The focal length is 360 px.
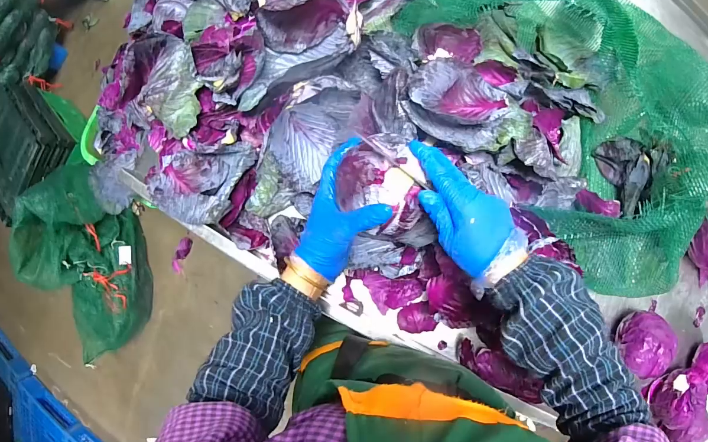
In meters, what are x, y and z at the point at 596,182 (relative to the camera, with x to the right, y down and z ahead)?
(0.411, -0.075, 0.519)

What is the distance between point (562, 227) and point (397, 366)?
31.3 centimetres

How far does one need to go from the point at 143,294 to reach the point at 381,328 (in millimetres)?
1182

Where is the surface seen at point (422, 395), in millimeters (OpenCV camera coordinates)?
(51, 133, 250)

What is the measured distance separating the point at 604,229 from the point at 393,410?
16.58 inches

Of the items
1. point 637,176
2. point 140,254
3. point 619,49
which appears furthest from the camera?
point 140,254

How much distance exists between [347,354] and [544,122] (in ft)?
1.442

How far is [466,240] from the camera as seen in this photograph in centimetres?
32.6

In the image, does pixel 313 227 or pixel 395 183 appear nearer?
pixel 395 183

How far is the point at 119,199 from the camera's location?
0.705 meters

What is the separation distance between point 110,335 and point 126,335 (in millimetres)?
73

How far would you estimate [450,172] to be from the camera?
0.349 meters

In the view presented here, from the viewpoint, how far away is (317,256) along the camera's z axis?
1.299ft

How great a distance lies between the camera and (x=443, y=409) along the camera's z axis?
0.237 meters

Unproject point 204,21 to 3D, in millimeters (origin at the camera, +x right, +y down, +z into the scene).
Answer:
(-255, -340, 508)

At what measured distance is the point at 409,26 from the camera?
0.513 meters

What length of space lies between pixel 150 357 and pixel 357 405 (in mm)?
1509

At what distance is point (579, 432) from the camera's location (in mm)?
256

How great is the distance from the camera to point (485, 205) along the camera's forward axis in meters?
0.325

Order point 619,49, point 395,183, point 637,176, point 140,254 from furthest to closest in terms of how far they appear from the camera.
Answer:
point 140,254 → point 637,176 → point 619,49 → point 395,183

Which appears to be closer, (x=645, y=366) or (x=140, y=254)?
(x=645, y=366)

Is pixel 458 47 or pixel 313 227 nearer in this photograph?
pixel 313 227

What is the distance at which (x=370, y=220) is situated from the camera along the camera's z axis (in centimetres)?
35.9
